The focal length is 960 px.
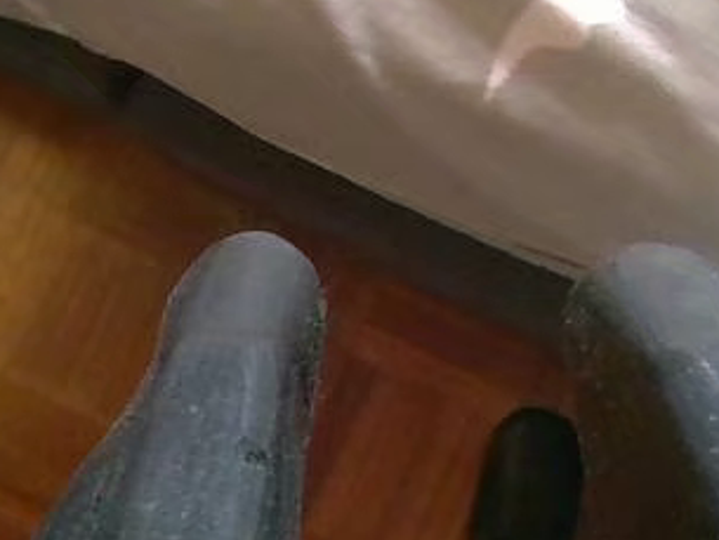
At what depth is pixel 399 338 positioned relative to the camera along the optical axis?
727 mm

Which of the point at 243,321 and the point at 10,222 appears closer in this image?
the point at 243,321

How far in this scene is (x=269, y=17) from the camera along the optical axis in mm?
285

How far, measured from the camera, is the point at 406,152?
1.001 feet

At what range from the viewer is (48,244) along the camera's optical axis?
2.439 ft

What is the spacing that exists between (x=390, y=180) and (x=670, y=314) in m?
0.251

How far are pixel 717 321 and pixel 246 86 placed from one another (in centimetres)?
25.3

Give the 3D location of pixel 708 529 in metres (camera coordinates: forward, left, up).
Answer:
(0.064, -0.023, -0.017)

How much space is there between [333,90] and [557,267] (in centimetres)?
10.5

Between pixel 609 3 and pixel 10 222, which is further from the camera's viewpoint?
pixel 10 222

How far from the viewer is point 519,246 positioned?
1.100ft

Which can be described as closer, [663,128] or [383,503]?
[663,128]

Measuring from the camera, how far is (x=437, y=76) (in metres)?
0.276

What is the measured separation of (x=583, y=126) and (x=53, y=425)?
573 millimetres

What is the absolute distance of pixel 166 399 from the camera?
69 mm

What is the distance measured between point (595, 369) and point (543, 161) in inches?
7.83

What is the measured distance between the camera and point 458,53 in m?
0.270

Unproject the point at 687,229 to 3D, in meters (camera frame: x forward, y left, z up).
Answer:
(0.286, -0.099, 0.012)

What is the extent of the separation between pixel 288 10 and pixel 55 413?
1.752ft

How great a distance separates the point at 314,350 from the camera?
94mm

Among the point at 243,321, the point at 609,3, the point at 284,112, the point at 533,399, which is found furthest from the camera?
the point at 533,399

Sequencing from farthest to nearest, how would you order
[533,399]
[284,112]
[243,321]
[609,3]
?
[533,399] → [284,112] → [609,3] → [243,321]

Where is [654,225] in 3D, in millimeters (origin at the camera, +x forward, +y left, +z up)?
(289, -90, 14)
